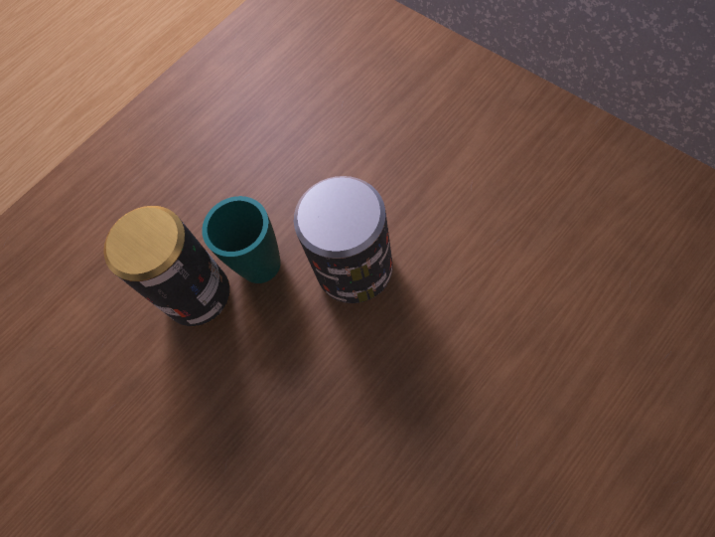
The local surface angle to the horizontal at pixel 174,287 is 90°.
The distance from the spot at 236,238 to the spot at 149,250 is 4.4 inches.
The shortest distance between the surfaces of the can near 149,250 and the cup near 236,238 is 0.2 inches.
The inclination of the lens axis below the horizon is 66°.
